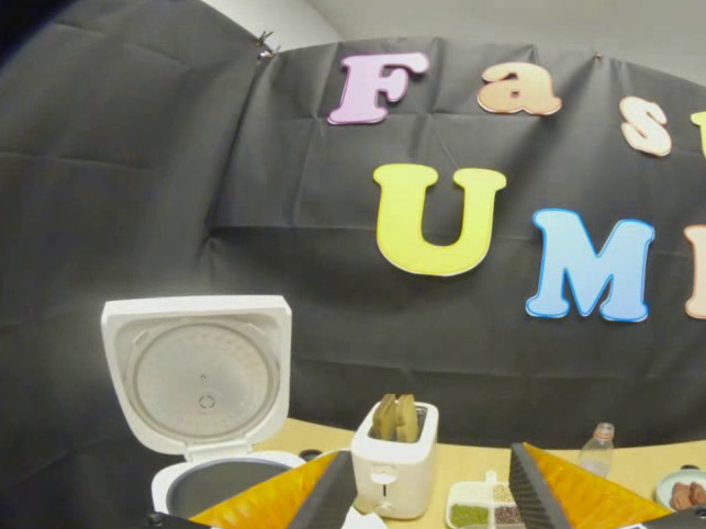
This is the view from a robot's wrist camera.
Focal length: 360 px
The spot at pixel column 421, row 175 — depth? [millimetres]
924 millimetres
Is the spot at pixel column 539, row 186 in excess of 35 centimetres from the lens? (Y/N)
Y
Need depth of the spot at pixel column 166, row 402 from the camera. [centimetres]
40.2 centimetres
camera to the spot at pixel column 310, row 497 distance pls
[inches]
3.8 inches
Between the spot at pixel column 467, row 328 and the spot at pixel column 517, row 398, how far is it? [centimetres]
26.8 centimetres
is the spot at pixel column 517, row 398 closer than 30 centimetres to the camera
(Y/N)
N
